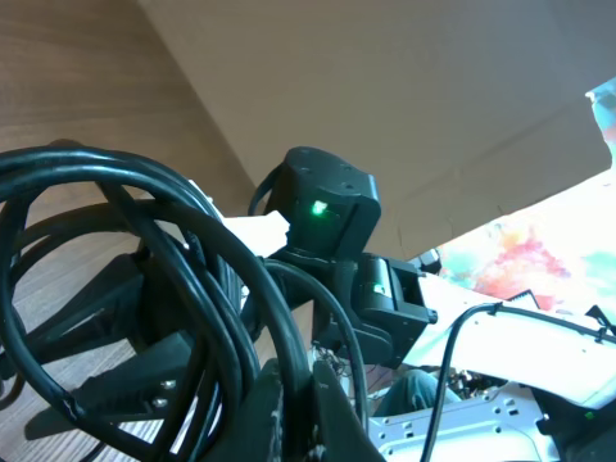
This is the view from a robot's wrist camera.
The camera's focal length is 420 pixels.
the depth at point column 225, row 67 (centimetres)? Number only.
86.9
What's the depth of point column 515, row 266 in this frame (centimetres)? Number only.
240.4
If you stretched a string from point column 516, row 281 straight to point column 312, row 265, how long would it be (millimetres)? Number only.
2481
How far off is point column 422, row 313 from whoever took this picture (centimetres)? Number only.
29.6
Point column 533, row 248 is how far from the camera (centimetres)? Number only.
235.1
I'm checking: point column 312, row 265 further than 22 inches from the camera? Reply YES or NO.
NO.
